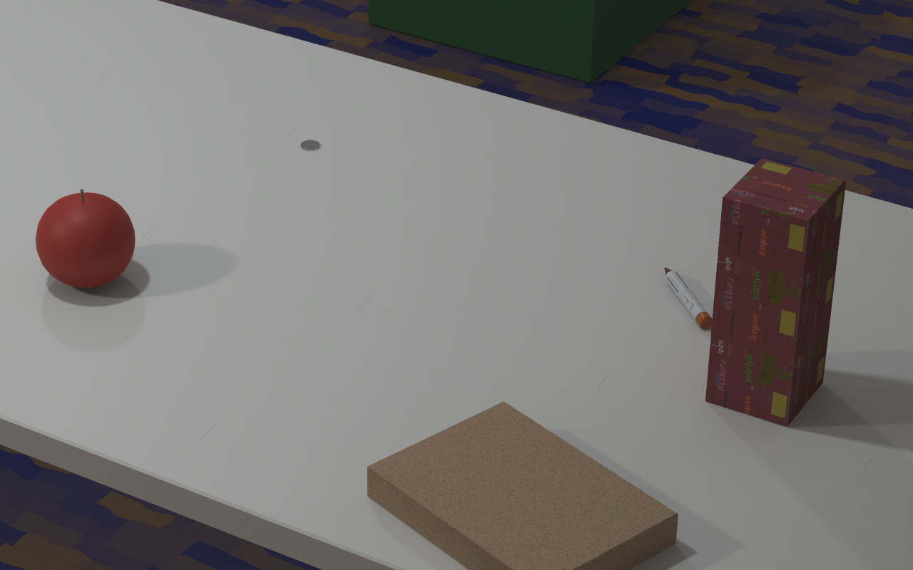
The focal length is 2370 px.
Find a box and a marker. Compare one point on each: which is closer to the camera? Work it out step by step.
Box: at (774, 290), depth ≈ 180.1 cm
Marker: at (688, 298), depth ≈ 199.5 cm
Depths: 180.1 < 199.5
Closer to the camera: box
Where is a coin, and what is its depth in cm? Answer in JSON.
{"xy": [309, 145], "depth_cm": 224.0}
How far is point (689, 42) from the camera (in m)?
4.00
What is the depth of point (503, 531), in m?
1.69
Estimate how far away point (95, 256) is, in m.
1.97
